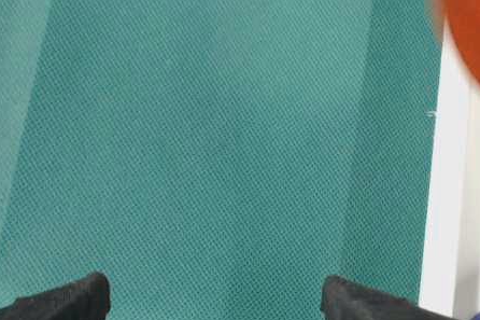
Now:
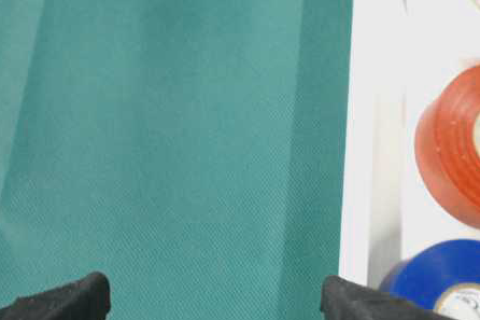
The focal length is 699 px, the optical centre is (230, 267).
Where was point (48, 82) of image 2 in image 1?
[56, 107]
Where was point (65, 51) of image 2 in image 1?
[77, 66]
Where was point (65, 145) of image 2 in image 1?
[75, 190]
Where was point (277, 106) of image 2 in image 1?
[335, 139]
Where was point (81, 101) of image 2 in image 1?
[96, 133]
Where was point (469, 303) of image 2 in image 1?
out of view
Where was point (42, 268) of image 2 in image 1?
out of view
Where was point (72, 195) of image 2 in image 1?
[84, 254]
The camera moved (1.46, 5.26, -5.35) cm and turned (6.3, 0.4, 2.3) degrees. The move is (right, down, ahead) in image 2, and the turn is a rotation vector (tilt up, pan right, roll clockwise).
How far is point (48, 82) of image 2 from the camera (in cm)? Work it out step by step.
Same point in image 1: (56, 107)
Lens distortion: small
Without the rotation = (56, 107) rotated by (-6.3, -0.4, -2.3) degrees = (49, 193)
Disparity in y = 193 - 82 = 111 px
Pixels from centre = 193 - 267 = -74 px
Depth = (focal length · move down - pixels from centre · move ahead) / disparity = (699 · 5.26 - (-74) · (-5.35)) / 111 = (3676.74 - 395.9) / 111 = 3280.84 / 111 = 29.6 cm
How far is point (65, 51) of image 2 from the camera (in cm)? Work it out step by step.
Same point in image 1: (77, 66)
Lens distortion: small
Without the rotation = (77, 66) rotated by (-6.3, -0.4, -2.3) degrees = (69, 153)
Disparity in y = 153 - 51 = 102 px
Pixels from centre = 153 - 267 = -114 px
Depth = (focal length · move down - pixels from centre · move ahead) / disparity = (699 · 5.26 - (-114) · (-5.35)) / 102 = (3676.74 - 609.9) / 102 = 3066.84 / 102 = 30.1 cm
